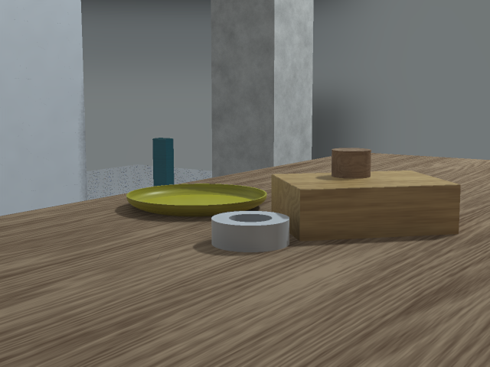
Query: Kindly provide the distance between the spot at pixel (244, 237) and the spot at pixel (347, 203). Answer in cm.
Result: 9cm
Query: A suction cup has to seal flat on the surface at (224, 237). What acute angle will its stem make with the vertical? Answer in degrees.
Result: 90°
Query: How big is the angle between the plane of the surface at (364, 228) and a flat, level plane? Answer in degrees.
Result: 90°
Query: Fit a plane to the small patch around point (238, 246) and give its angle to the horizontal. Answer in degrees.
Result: 90°
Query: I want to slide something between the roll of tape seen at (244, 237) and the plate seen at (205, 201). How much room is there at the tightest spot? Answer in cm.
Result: 7cm
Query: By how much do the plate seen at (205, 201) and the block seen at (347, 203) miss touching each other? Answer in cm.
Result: 2cm
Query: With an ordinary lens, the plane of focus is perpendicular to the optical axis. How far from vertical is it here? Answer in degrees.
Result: 8°
